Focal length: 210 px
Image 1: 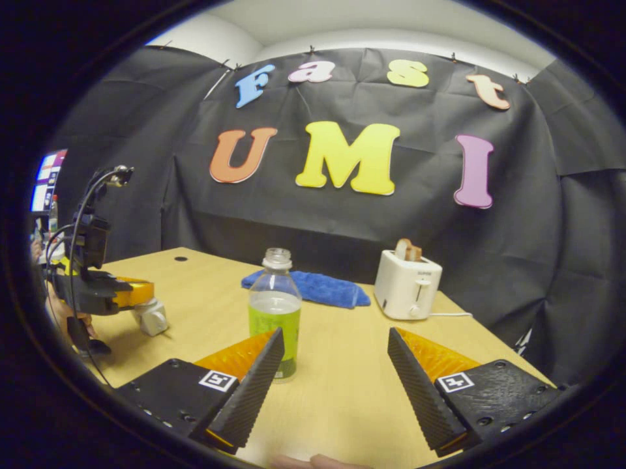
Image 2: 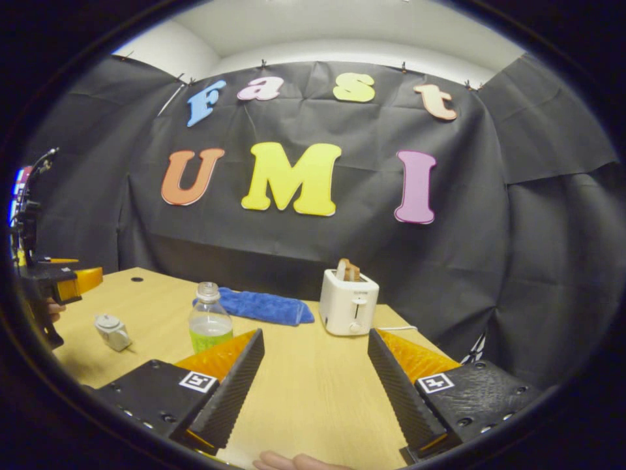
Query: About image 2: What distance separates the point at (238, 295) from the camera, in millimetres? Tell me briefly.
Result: Roughly 620 millimetres.
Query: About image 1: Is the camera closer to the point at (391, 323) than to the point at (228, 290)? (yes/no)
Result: Yes
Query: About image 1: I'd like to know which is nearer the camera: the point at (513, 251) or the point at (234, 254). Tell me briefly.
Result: Should be the point at (513, 251).
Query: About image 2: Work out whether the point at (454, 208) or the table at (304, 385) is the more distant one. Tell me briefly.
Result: The point at (454, 208) is deeper.
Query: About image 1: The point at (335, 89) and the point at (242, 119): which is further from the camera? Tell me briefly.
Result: That's the point at (242, 119).
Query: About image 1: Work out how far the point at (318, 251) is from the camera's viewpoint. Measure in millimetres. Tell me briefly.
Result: The depth is 715 millimetres.
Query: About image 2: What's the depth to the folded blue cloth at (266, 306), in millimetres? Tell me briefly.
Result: Maybe 574 millimetres.
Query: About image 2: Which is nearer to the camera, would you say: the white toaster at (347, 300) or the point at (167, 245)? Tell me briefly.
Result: The white toaster at (347, 300) is closer.
